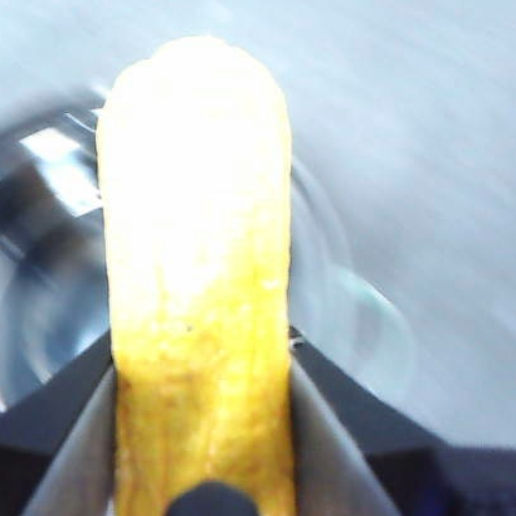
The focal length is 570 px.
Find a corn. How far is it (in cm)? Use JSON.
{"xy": [195, 230], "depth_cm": 10.0}
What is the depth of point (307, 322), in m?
0.412
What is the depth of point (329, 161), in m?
0.463
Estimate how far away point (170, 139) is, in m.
0.102
